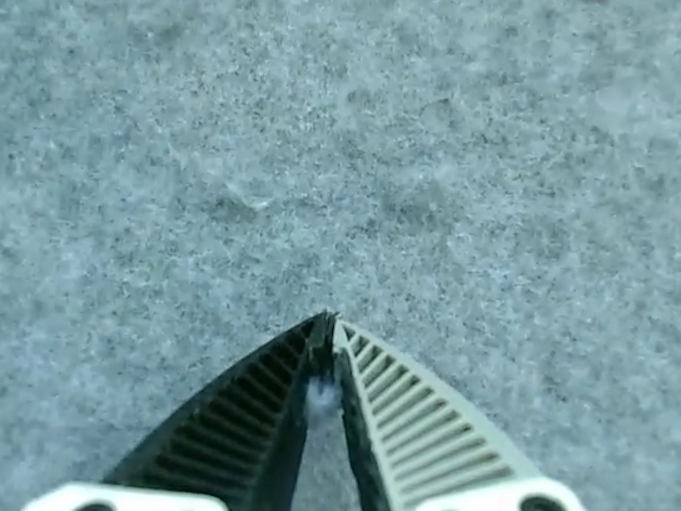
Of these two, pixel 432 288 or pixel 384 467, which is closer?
pixel 384 467

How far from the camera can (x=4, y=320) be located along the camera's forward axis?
0.146 meters

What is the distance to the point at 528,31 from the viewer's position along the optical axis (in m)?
0.137

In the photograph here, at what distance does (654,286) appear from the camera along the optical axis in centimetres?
13.1

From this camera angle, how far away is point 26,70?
145 mm

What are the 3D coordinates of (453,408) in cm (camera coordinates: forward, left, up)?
(10.6, -2.1, -2.9)

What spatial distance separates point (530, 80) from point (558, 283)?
1.95 inches

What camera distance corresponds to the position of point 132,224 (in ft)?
0.485

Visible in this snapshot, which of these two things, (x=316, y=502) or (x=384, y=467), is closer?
(x=384, y=467)

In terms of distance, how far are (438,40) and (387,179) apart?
0.121 ft

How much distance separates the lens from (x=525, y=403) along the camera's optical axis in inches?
5.50

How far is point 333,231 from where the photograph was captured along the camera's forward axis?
0.135 metres

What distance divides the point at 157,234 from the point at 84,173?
25mm

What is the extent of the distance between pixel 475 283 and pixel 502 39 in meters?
0.060

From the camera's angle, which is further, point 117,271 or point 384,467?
point 117,271

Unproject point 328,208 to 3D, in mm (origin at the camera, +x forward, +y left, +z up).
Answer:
(136, 3, 11)

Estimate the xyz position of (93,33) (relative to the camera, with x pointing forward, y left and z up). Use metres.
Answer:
(0.142, 0.061, 0.055)

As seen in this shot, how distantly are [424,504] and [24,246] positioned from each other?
12.1cm

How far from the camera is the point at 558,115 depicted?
0.444ft

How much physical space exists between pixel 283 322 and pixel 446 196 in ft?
0.165

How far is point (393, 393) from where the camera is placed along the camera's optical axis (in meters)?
0.111
